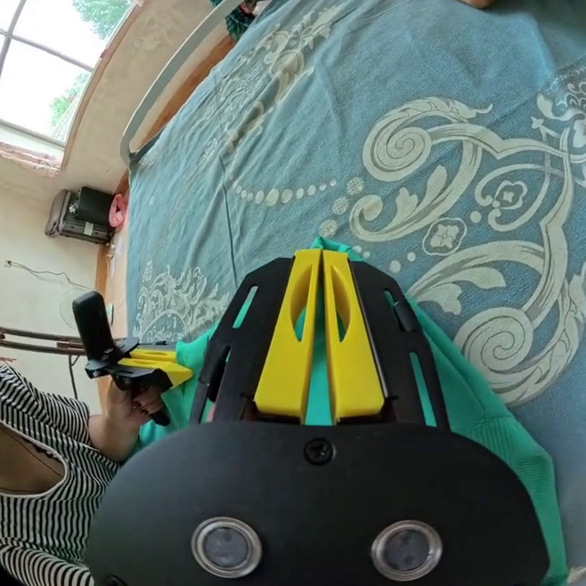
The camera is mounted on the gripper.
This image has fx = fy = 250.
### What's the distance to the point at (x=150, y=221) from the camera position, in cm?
~68.4 cm.

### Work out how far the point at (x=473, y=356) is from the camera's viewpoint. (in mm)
~182 mm.

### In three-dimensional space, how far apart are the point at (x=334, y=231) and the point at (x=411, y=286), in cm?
~11.1 cm.

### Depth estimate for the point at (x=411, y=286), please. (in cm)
~22.5 cm.

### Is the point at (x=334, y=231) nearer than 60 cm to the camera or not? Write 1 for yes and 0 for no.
1

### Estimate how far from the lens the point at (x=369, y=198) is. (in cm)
~25.7 cm.

